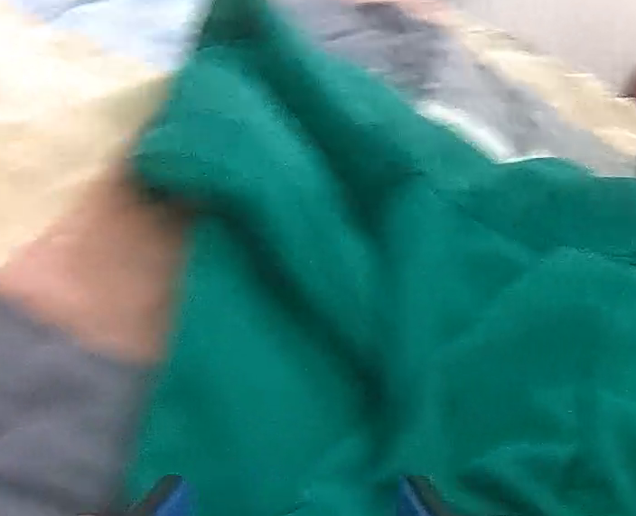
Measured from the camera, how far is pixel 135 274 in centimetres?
31.3

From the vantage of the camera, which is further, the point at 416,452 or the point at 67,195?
the point at 67,195

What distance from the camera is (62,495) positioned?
0.219 metres

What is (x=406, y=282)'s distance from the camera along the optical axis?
0.316 m

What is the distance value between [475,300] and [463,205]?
0.070m

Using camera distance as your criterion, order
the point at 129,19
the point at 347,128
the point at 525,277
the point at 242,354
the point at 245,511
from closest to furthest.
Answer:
the point at 245,511 < the point at 242,354 < the point at 525,277 < the point at 347,128 < the point at 129,19

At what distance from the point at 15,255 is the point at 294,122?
175 millimetres

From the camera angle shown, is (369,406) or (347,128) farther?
(347,128)

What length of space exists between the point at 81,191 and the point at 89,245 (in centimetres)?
4.5

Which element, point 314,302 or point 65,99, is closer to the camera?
point 314,302

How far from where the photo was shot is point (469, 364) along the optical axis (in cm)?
28.6

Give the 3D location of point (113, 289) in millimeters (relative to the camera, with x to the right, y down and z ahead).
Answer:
(-93, 13, 301)

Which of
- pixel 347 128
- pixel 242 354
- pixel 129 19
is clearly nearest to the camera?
pixel 242 354

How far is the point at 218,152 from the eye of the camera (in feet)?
1.068

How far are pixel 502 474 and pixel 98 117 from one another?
0.311 meters

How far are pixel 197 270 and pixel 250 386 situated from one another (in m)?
0.058

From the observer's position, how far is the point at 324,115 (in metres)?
0.385

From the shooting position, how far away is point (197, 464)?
0.775 ft

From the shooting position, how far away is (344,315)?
30.1cm

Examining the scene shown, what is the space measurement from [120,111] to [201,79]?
75 millimetres

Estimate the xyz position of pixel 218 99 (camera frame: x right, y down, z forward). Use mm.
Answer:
(-52, -85, 355)

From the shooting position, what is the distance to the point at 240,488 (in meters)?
0.237

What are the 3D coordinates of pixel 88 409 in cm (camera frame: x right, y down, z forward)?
(-8.9, 5.8, 25.0)
